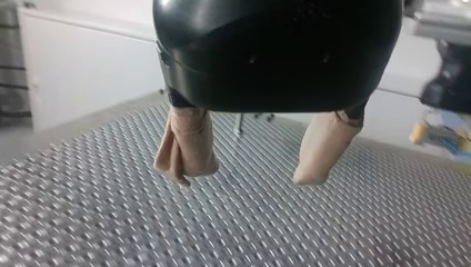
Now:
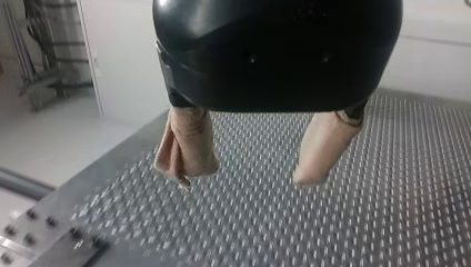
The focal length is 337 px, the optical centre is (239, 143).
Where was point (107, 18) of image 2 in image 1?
[52, 43]
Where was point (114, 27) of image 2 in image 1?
[60, 53]
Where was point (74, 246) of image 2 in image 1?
out of view
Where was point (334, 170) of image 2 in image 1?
[237, 212]
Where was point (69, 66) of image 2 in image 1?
[12, 92]
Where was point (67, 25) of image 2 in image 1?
[15, 49]
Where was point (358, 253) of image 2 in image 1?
out of view
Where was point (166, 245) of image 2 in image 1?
out of view
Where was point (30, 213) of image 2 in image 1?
out of view
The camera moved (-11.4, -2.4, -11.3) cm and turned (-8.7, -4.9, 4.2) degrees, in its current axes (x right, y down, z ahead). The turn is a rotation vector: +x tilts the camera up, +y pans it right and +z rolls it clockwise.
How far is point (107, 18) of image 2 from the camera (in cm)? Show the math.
Match in image 1: (52, 43)
Lens distortion: small
Corrected for the turn = (52, 43) rotated by (8.7, 4.9, -4.2) degrees = (71, 4)
Disparity in x = 71 - 107 = -36 px
Pixels from centre = 71 - 239 = -168 px
Depth = (focal length × move right - pixels from centre × move ahead) / disparity = (337 × (-11.4) - (-168) × (-11.3)) / (-36) = (-3841.8 - 1898.4) / (-36) = -5740.2 / (-36) = 159.4 cm
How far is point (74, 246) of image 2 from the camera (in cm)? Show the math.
Match in image 1: out of view, so can't triangulate
Depth by eye ≈ 37.7 cm
